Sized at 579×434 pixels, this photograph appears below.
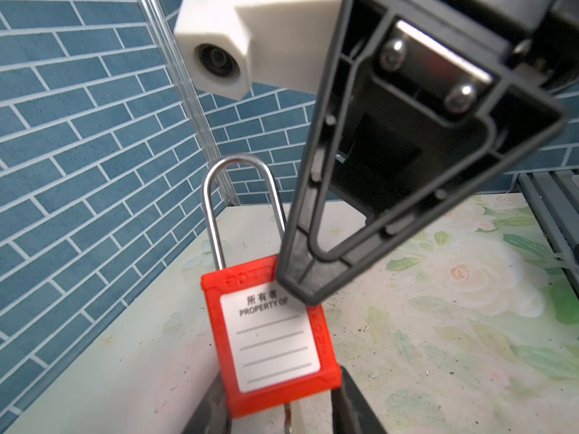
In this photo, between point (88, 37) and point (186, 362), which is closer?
point (186, 362)

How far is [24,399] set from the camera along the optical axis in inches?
14.64

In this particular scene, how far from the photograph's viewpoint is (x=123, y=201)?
0.53 m

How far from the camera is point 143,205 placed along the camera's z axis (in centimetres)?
57.3

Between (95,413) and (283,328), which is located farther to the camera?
(95,413)

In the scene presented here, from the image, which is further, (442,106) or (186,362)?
(186,362)

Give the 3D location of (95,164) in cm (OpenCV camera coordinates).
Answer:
(-39.5, -9.9, 48.7)

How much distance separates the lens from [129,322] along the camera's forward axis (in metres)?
0.46

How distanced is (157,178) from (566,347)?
744 millimetres

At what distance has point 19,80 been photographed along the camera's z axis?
40.0cm

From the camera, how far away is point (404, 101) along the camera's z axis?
3.00 inches

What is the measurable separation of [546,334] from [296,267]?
1.171ft

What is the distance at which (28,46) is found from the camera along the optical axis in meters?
0.41

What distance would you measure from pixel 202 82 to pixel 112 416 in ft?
1.38

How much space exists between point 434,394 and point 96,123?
69.3 centimetres

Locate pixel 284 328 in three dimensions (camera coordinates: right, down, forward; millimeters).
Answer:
(-2, 33, 75)

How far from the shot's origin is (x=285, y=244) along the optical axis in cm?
7.2

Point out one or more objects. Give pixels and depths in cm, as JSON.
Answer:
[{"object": "desk", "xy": [431, 357], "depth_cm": 27.5}, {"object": "red padlock", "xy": [272, 338], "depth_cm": 7.4}]
